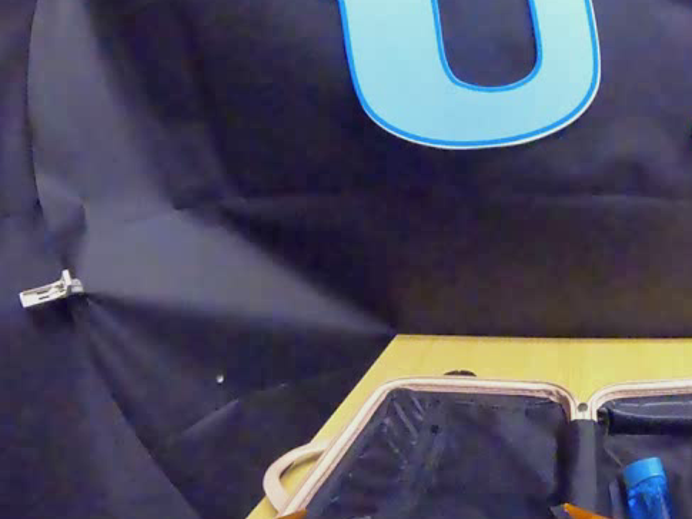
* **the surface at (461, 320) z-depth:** 67 cm.
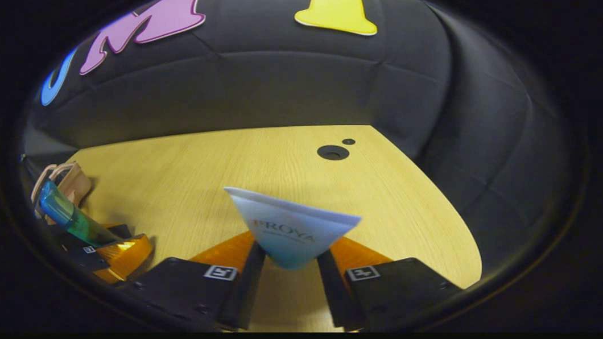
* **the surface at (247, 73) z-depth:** 25 cm.
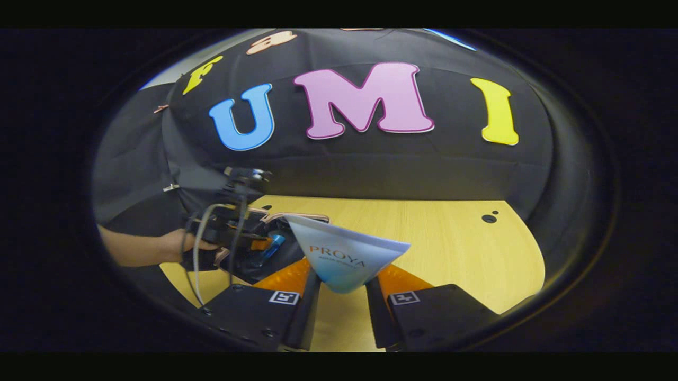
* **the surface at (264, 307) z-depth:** 5 cm.
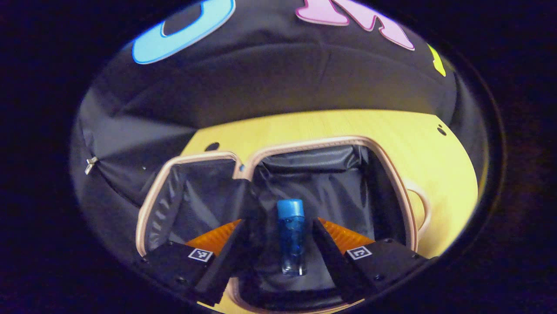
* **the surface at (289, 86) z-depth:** 31 cm.
